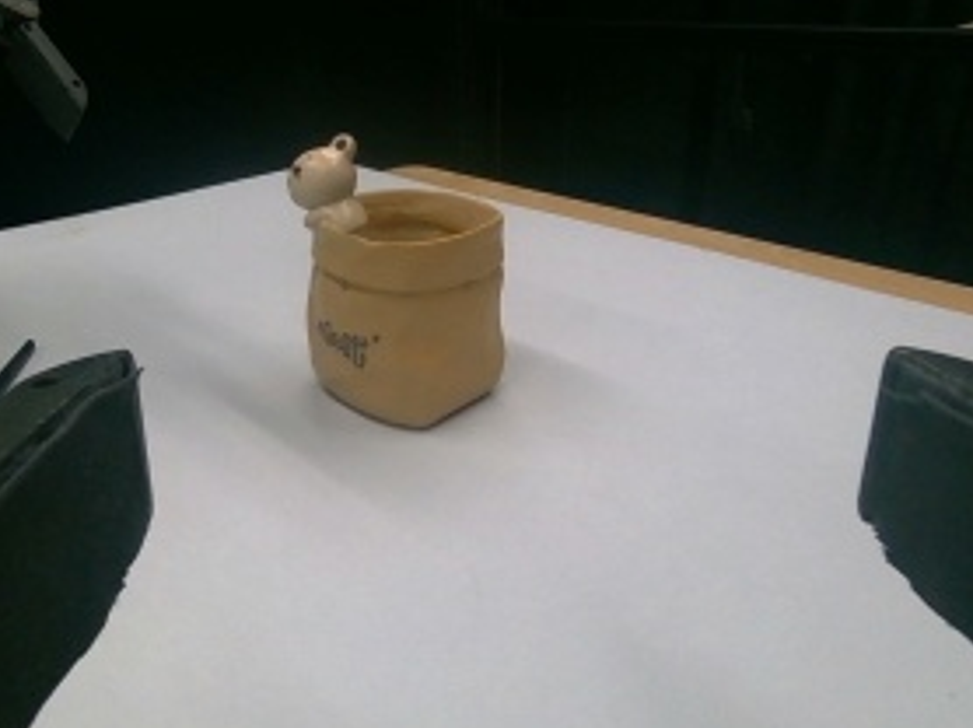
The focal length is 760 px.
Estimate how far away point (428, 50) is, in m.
1.58
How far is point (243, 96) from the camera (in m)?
1.25
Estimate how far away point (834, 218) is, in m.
2.00
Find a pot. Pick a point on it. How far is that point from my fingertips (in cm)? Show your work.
Where the fingertips would meet: pixel (493, 369), depth ≈ 11.2 cm
Pot: pixel (404, 313), depth ≈ 28.1 cm
Forward = object depth − fingertip depth = 28.1 − 11.2 = 16.9 cm
Right of the fingertips ≈ -1.9 cm
Down from the fingertips ≈ -1.1 cm
Straight-line distance = √(forward² + right² + down²) = √(16.9² + (-1.9)² + (-1.1)²) = 17.0 cm
